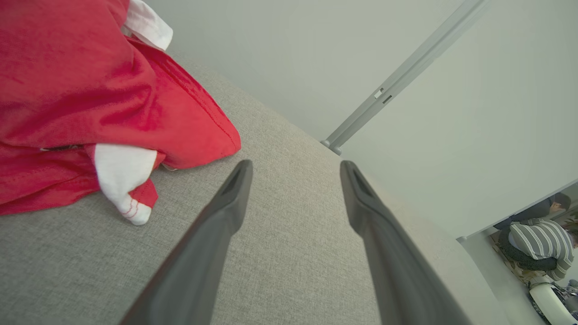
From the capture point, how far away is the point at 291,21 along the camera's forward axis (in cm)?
52.9

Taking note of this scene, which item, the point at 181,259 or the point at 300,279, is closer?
the point at 181,259

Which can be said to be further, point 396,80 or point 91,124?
point 396,80

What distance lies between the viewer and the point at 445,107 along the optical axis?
2.035ft

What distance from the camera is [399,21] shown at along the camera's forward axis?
508mm

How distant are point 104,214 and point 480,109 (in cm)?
83.6

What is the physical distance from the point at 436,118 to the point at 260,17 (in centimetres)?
56.1

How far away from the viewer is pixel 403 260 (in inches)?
2.51

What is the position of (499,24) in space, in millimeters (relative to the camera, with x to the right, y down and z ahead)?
(502, -318, 498)

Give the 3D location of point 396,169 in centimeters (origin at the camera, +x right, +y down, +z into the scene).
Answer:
(36.6, 4.3, 75.1)

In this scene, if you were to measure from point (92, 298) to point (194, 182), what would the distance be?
0.338ft

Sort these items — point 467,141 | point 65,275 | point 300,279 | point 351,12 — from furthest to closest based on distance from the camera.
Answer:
1. point 467,141
2. point 351,12
3. point 300,279
4. point 65,275

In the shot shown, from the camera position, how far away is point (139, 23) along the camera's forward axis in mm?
195

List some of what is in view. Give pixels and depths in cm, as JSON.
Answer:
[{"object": "garment", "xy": [90, 90], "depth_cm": 13.0}]

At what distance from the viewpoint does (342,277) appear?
0.235 meters

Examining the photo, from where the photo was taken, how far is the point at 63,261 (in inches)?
4.70

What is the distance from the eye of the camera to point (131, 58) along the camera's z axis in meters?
0.161

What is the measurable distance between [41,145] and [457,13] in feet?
2.355
